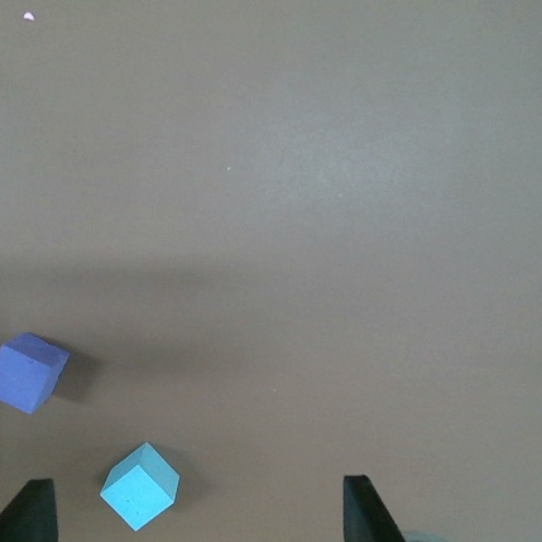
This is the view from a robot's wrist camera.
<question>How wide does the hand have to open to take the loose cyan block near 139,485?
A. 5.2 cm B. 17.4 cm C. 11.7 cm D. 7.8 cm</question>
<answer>D</answer>
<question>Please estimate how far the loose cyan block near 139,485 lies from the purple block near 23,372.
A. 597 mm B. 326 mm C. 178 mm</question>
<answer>C</answer>
